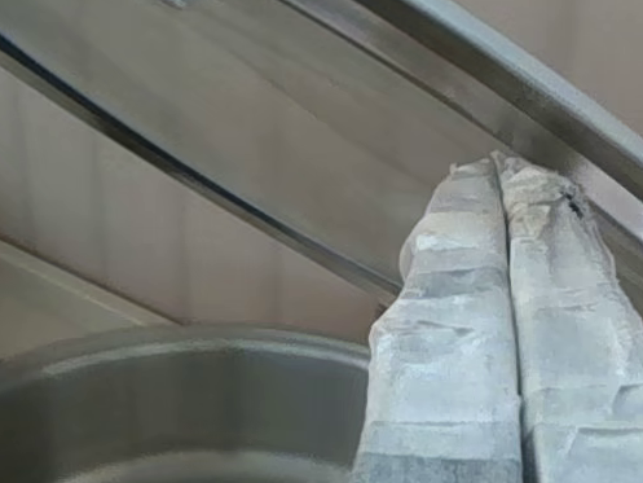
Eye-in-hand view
Depth to point column 39, row 411, please. Roughly is fine.
40 cm.
i need the depth for point column 153, row 370
Roughly is fine.
42 cm.
what is distance of point column 316, row 365 to the camera
Roughly is fine.
42 cm.
Say the depth of point column 79, row 373. Roughly is fine.
41 cm.
Roughly how far is point column 39, row 411 from point column 305, row 356 in the actual scene? Roughly is fine.
12 cm.
